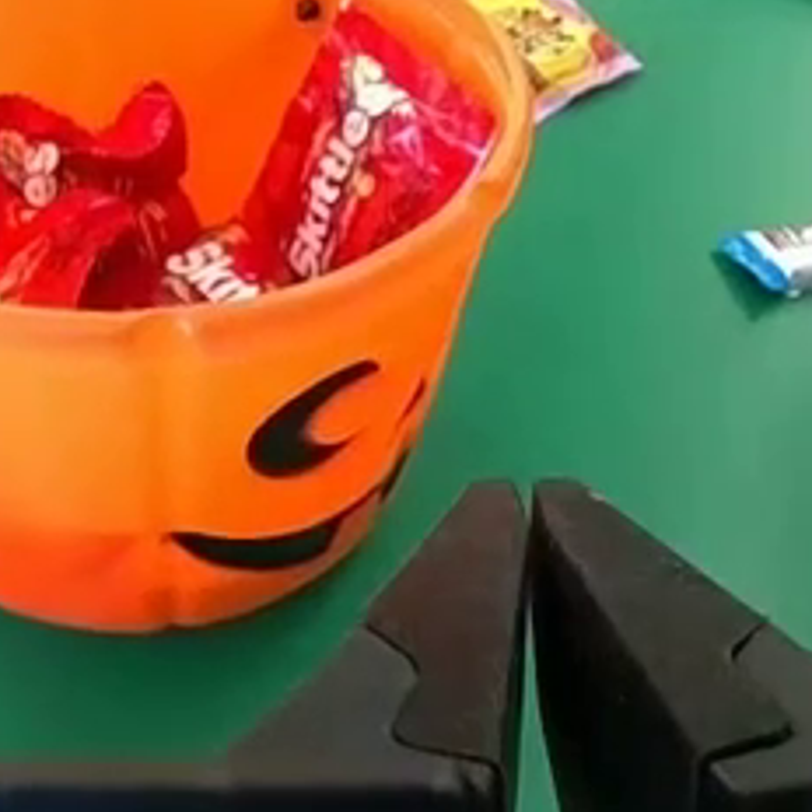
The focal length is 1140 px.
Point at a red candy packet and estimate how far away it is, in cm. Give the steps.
Location: (390, 134)
Edge pixels: (278, 258), (427, 63)
Span in the image = sqrt((427 - 278)^2 + (258 - 63)^2) = 245 px
True span: about 6.7 cm
Depth = focal length * true span / span in the image = 1140 * 6.7 / 245 = 31.2 cm
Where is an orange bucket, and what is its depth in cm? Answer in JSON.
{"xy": [131, 463], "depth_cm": 21.4}
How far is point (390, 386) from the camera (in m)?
0.24
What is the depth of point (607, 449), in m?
0.36
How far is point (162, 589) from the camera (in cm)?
25.7
